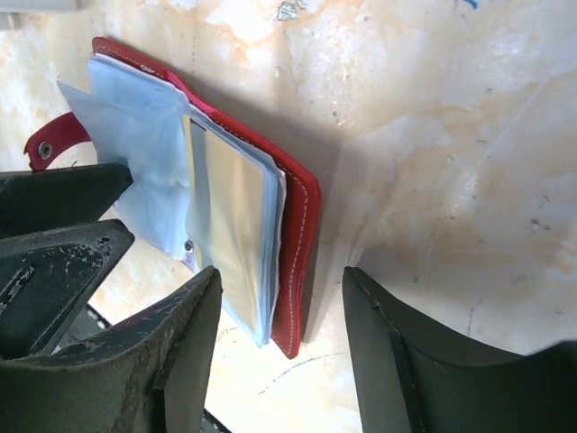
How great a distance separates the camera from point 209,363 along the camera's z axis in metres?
0.13

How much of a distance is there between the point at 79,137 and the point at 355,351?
0.635 feet

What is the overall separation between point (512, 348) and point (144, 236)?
0.665 ft

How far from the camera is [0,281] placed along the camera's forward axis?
141 mm

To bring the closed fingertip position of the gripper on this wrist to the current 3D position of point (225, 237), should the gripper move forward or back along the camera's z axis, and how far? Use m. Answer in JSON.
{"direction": "forward", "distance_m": 0.019}

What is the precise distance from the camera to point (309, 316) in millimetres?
178

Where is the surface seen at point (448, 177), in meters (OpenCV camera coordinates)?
(0.048, -0.012, 0.116)

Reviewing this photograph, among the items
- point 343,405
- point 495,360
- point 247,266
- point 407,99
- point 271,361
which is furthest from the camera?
point 271,361

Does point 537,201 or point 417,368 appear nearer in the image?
point 417,368

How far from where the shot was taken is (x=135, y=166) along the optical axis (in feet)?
0.70

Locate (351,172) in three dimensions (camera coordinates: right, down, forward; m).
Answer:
(0.022, -0.015, 0.137)

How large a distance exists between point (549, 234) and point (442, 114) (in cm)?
4.4

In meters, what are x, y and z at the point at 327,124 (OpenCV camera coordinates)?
(0.014, -0.032, 0.136)

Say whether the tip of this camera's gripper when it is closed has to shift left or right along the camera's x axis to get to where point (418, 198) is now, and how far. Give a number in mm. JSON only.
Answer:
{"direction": "right", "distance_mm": 43}

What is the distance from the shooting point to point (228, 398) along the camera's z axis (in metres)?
0.26

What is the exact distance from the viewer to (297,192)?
14.2 centimetres

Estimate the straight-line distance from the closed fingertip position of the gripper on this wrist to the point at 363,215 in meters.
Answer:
0.04

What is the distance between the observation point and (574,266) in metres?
0.10

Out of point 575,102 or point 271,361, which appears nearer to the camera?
point 575,102

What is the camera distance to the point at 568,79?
90 millimetres

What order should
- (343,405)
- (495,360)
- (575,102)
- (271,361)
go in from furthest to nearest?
(271,361)
(343,405)
(575,102)
(495,360)

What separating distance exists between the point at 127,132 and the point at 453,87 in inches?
6.23

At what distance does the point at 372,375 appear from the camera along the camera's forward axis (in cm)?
10.1

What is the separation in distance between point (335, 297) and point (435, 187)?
0.217 feet

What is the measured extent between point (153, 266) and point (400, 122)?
19.5 centimetres

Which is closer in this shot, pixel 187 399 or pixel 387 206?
pixel 187 399

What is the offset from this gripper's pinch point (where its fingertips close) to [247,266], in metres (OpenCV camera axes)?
(-0.015, -0.001, 0.012)
